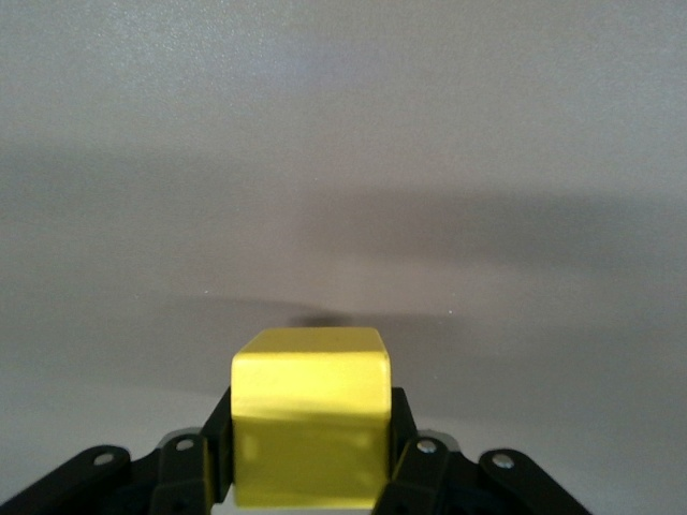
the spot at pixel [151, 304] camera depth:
19.7 centimeters
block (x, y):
[312, 413]
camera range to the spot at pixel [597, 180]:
16.8 centimeters
